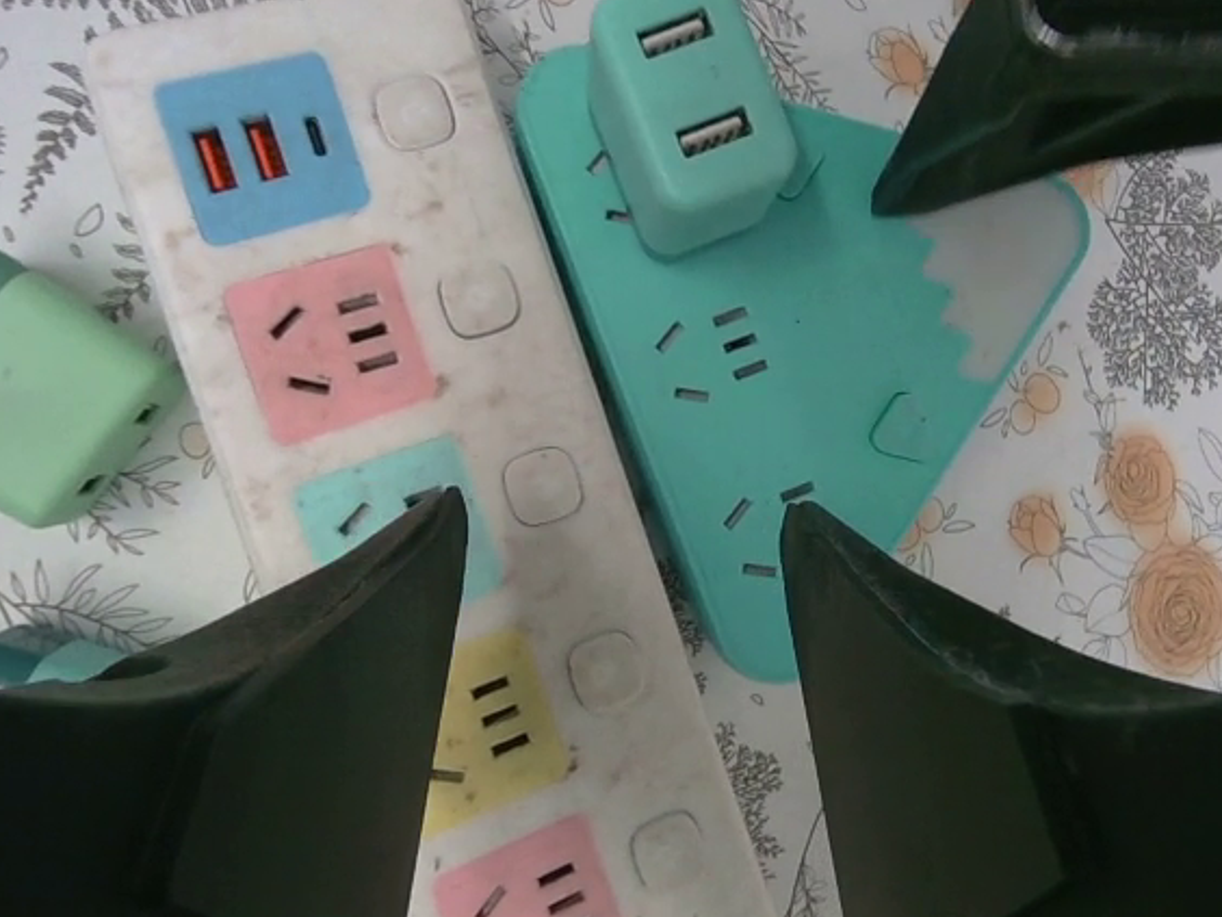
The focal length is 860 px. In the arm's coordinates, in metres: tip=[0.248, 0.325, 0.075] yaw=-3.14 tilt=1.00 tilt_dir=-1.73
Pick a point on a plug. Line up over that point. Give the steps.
Plug: pixel (683, 131)
Going straight down, the gripper lands at: (584, 514)
Gap right in the picture: about 0.006 m
Gap up in the picture: about 0.065 m
Picture right, in the arm's axes = (cos(yaw), sin(yaw)) = (cos(-3.14), sin(-3.14)) = (-1.000, -0.002)
Picture up, in the arm's axes = (-sin(yaw), cos(yaw)) = (0.002, -1.000)
Move = gap right * picture right + gap up * picture up = 0.006 * (-1.000, -0.002) + 0.065 * (0.002, -1.000) = (-0.006, -0.065) m
New position = tip + move = (0.248, 0.325) + (-0.006, -0.065) = (0.242, 0.260) m
Distance to move = sqrt((-0.006)^2 + (-0.065)^2) = 0.065 m
Lined up before moving (within 0.02 m)? 0.065 >= 0.02, so no
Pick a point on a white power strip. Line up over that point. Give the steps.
White power strip: pixel (423, 207)
Going straight down, the gripper lands at: (584, 514)
Gap right in the picture: about -0.035 m
Gap up in the picture: about 0.064 m
Picture right, in the arm's axes = (cos(yaw), sin(yaw)) = (cos(-3.14), sin(-3.14)) = (-1.000, -0.002)
Picture up, in the arm's axes = (-sin(yaw), cos(yaw)) = (0.002, -1.000)
Move = gap right * picture right + gap up * picture up = -0.035 * (-1.000, -0.002) + 0.064 * (0.002, -1.000) = (0.035, -0.064) m
New position = tip + move = (0.248, 0.325) + (0.035, -0.064) = (0.283, 0.261) m
Distance to move = sqrt(0.035^2 + (-0.064)^2) = 0.073 m
Lined up before moving (within 0.02 m)? 0.073 >= 0.02, so no
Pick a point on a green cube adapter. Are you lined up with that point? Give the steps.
Green cube adapter: pixel (44, 402)
Going straight down, the gripper lands at: (584, 514)
Gap right in the picture: about -0.105 m
Gap up in the picture: about 0.021 m
Picture right, in the arm's axes = (cos(yaw), sin(yaw)) = (cos(-3.14), sin(-3.14)) = (-1.000, -0.002)
Picture up, in the arm's axes = (-sin(yaw), cos(yaw)) = (0.002, -1.000)
Move = gap right * picture right + gap up * picture up = -0.105 * (-1.000, -0.002) + 0.021 * (0.002, -1.000) = (0.105, -0.021) m
New position = tip + move = (0.248, 0.325) + (0.105, -0.021) = (0.353, 0.304) m
Distance to move = sqrt(0.105^2 + (-0.021)^2) = 0.107 m
Lined up (within 0.02 m)? 0.107 >= 0.02, so no
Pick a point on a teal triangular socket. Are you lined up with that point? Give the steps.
Teal triangular socket: pixel (846, 347)
Going straight down, the gripper lands at: (584, 514)
Gap right in the picture: about 0.057 m
Gap up in the picture: about 0.037 m
Picture right, in the arm's axes = (cos(yaw), sin(yaw)) = (cos(-3.14), sin(-3.14)) = (-1.000, -0.002)
Picture up, in the arm's axes = (-sin(yaw), cos(yaw)) = (0.002, -1.000)
Move = gap right * picture right + gap up * picture up = 0.057 * (-1.000, -0.002) + 0.037 * (0.002, -1.000) = (-0.057, -0.037) m
New position = tip + move = (0.248, 0.325) + (-0.057, -0.037) = (0.191, 0.288) m
Distance to move = sqrt((-0.057)^2 + (-0.037)^2) = 0.068 m
Lined up (within 0.02 m)? 0.068 >= 0.02, so no
